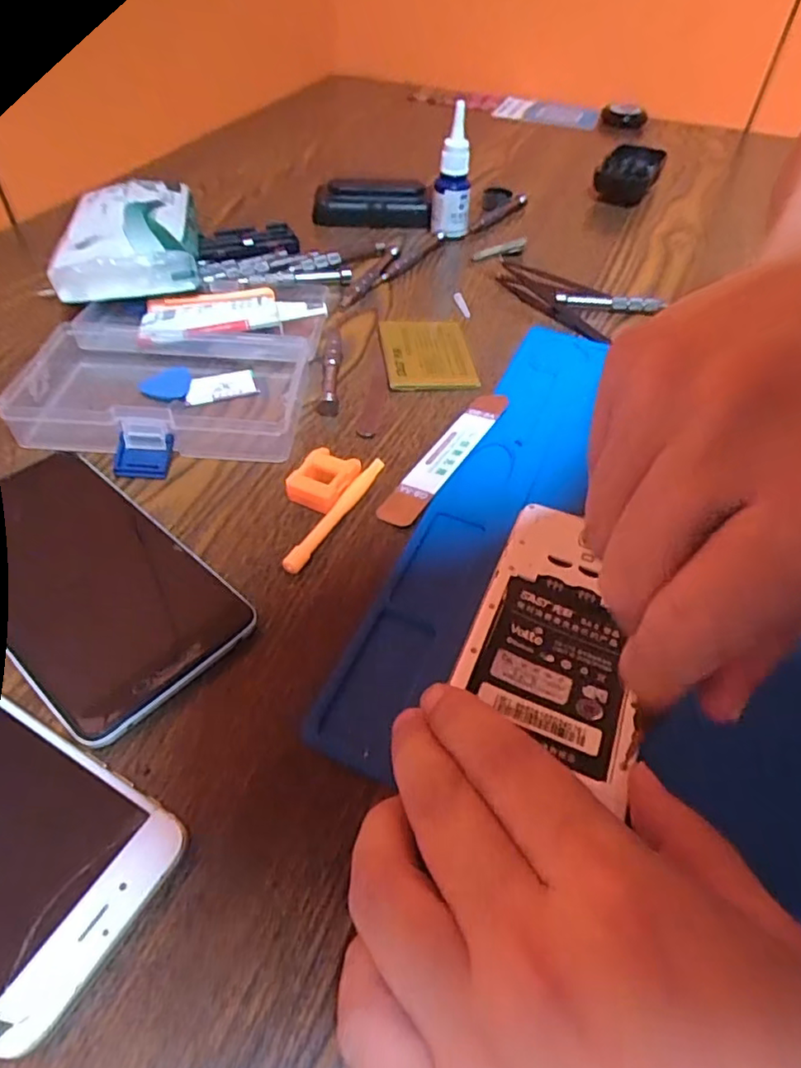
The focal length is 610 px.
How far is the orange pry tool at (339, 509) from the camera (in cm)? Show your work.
Opposite edges: (380, 459), (285, 572)
Actual size across the line of sight: about 7.1 cm
Apparent size = sqrt((380 - 285)^2 + (572 - 459)^2) = 148 px
Depth = focal length * actual size / apparent size = 610 * 7.1 / 148 = 29.3 cm
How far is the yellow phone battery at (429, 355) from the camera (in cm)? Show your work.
Opposite edges: (382, 355), (472, 356)
Actual size across the line of sight: about 5.7 cm
Apparent size = sqrt((472 - 382)^2 + (356 - 355)^2) = 90 px
Depth = focal length * actual size / apparent size = 610 * 5.7 / 90 = 38.6 cm
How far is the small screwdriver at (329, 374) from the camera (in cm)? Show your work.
Opposite edges: (333, 331), (327, 416)
Actual size across the line of sight: about 5.2 cm
Apparent size = sqrt((333 - 327)^2 + (416 - 331)^2) = 85 px
Depth = focal length * actual size / apparent size = 610 * 5.2 / 85 = 37.3 cm
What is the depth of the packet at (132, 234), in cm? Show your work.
Opposite edges: (46, 272), (198, 272)
Actual size across the line of sight: about 10.9 cm
Apparent size = 198 - 46 = 152 px
Depth = focal length * actual size / apparent size = 610 * 10.9 / 152 = 43.7 cm
